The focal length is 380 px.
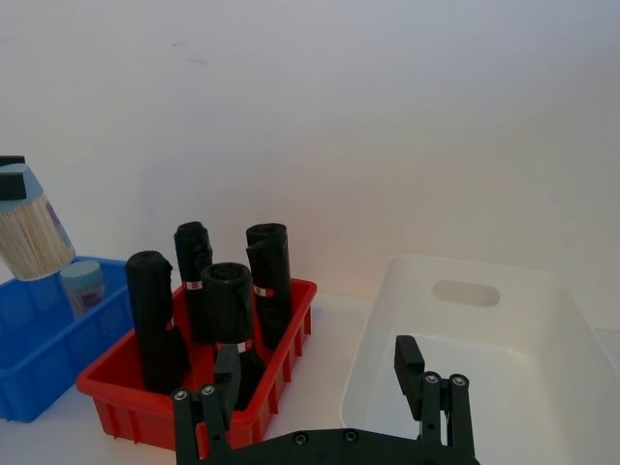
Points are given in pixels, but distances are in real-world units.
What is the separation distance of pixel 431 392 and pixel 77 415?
0.41m

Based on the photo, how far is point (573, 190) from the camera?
468 millimetres

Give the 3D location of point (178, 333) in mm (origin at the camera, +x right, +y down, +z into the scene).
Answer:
(-140, 109, 410)

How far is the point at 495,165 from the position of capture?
19.01 inches

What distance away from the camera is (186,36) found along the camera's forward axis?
53.7cm

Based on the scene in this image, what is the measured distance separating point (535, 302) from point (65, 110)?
0.76m

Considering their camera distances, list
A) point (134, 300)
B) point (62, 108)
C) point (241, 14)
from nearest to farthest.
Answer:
point (134, 300)
point (241, 14)
point (62, 108)

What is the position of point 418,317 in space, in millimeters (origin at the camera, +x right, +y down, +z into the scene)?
(143, 110, 499)

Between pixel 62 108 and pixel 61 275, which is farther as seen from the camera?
pixel 62 108

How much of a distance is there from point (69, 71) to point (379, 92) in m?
0.50

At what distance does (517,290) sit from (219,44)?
1.652ft

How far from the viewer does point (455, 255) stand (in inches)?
21.32

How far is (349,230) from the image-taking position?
57.4 cm

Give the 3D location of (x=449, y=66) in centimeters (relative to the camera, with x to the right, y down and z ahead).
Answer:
(17.0, -20.1, 45.7)

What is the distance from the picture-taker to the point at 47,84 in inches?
24.66

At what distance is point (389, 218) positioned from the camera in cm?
54.9

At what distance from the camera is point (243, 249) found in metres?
0.64

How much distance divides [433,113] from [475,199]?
12.6 centimetres

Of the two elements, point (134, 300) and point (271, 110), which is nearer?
point (134, 300)

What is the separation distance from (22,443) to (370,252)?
46.1 cm

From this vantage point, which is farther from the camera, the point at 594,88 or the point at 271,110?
the point at 271,110

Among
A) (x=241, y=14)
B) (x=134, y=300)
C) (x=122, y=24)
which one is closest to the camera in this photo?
(x=134, y=300)

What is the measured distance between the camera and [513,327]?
46.1 cm
